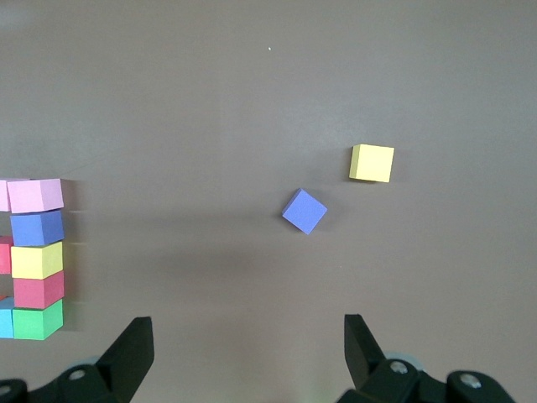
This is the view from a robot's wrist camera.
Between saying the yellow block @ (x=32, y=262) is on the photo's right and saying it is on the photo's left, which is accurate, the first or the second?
the second
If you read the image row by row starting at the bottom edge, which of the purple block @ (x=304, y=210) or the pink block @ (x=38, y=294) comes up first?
the pink block
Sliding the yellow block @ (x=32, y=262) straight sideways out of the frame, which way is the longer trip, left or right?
right
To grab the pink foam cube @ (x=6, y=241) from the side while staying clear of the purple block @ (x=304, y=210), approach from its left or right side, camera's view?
left
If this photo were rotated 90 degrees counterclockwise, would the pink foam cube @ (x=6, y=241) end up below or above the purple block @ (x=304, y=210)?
below
